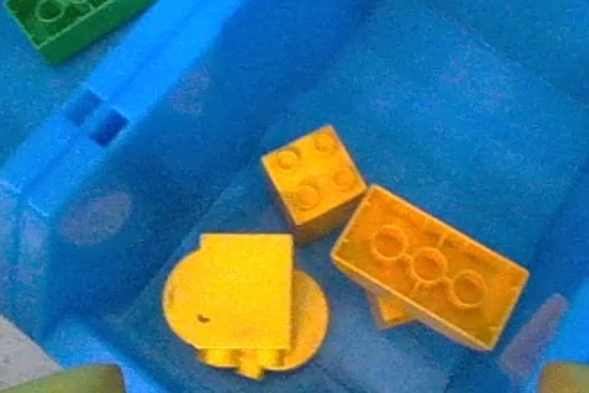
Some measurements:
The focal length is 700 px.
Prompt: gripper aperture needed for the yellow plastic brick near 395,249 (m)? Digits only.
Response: 0.033

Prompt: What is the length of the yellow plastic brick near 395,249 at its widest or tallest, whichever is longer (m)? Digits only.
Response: 0.064

